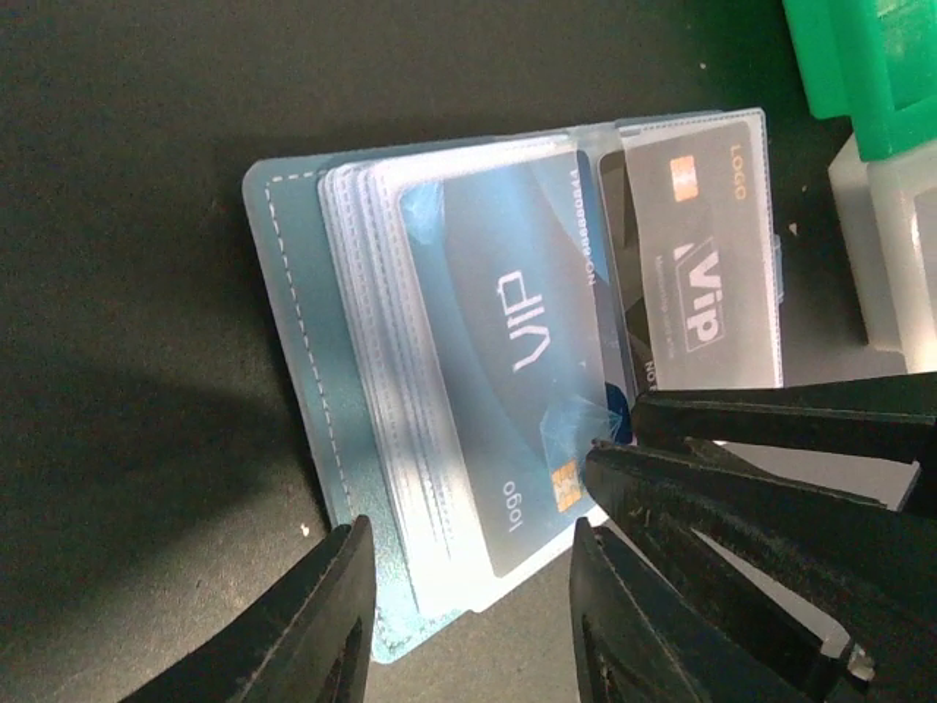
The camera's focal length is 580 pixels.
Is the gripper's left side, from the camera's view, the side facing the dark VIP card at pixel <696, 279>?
no

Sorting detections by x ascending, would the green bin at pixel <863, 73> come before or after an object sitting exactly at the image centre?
after

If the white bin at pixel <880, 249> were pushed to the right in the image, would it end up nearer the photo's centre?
no

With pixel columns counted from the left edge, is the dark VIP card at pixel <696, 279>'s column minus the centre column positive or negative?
positive

